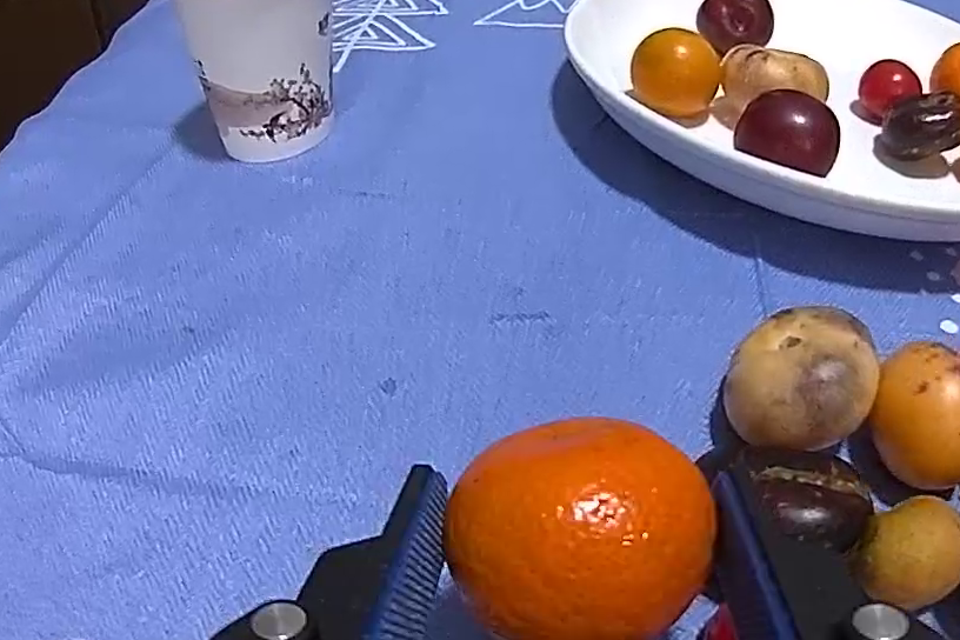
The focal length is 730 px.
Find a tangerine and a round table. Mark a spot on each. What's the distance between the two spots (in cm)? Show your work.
Tangerine: at (581, 554), depth: about 9.9 cm
Round table: at (175, 355), depth: about 20.0 cm
Gap in the image plane: about 12.7 cm
Depth gap = 20.0 - 9.9 = 10.1 cm
Straight-line distance = sqrt(gap in the image plane^2 + depth gap^2) = sqrt(12.7^2 + 10.1^2) = 16.2 cm
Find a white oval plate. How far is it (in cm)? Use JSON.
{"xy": [834, 202], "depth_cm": 22.0}
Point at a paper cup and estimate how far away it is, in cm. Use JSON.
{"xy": [258, 61], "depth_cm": 25.1}
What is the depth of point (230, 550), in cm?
15.9
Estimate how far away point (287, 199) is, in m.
0.264
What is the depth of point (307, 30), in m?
0.257
